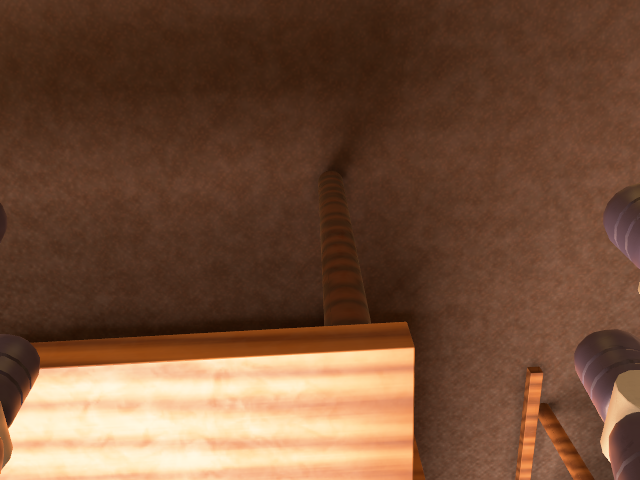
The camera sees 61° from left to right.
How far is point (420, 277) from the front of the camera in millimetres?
1408

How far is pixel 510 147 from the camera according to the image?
1.28 m

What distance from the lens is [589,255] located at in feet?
4.57

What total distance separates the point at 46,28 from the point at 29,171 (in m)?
0.33

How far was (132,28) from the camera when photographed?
3.843 ft

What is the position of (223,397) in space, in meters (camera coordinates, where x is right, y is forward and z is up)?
(-0.099, 0.559, -0.162)

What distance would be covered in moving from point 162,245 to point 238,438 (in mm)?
865

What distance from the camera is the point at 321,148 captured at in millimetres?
1276

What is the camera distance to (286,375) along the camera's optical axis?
550mm

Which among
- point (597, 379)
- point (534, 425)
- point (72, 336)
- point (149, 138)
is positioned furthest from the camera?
point (534, 425)

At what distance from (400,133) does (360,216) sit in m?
0.22

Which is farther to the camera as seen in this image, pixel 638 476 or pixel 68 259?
pixel 68 259

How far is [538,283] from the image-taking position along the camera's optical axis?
55.90 inches

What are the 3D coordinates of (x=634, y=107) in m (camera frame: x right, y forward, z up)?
(0.725, 1.252, 0.305)

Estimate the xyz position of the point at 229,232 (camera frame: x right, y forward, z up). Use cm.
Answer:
(-22.5, 135.2, 1.9)

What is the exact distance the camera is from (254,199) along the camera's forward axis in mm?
1321

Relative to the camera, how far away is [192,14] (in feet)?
3.81

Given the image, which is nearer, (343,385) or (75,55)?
(343,385)

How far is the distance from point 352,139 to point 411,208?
0.744 ft

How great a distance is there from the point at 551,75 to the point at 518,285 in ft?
1.73

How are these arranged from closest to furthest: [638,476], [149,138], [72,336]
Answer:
[638,476] < [149,138] < [72,336]

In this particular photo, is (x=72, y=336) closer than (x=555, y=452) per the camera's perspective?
Yes

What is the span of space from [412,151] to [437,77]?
0.17m
